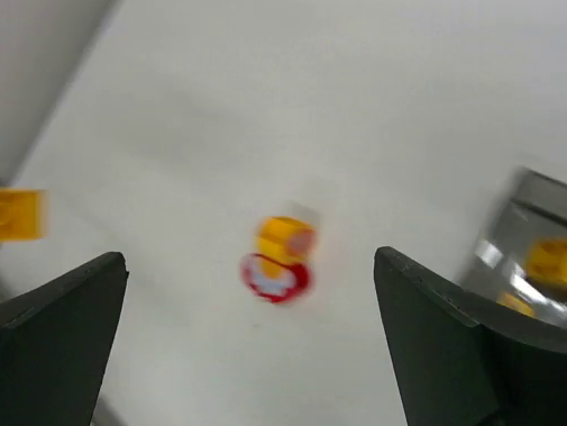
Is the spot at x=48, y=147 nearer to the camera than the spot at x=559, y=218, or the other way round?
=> the spot at x=559, y=218
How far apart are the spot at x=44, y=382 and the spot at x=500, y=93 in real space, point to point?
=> 44.9 centimeters
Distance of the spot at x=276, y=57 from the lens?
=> 56.6 centimeters
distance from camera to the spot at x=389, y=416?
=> 39.0 centimeters
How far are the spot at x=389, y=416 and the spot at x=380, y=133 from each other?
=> 27.3 centimeters
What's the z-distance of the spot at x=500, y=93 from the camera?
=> 42.8 centimeters
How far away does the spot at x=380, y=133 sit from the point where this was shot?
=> 47.2 centimeters
